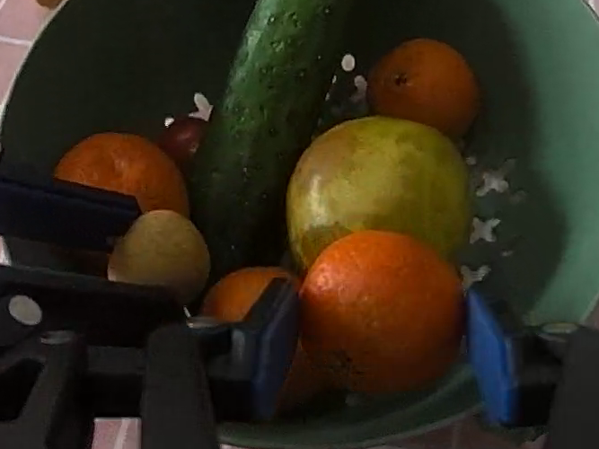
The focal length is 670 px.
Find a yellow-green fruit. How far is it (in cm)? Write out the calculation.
Pixel: (372, 172)
Edges: (286, 197), (467, 183)
Apparent span = √((467 − 286)² + (197 − 183)²) = 182 px
Physical span ≈ 5.7 cm
Distance from the camera = focal length × physical span / apparent span = 670 × 5.7 / 182 = 21.0 cm
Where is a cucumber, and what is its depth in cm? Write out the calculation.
Pixel: (267, 116)
Edges: (228, 76), (322, 104)
Apparent span = √((322 − 228)² + (104 − 76)²) = 98 px
Physical span ≈ 3.4 cm
Distance from the camera = focal length × physical span / apparent span = 670 × 3.4 / 98 = 23.2 cm
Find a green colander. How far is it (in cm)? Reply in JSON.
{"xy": [147, 34], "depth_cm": 24.4}
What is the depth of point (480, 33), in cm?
25.5
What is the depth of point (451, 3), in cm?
25.6
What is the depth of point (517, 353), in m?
0.098
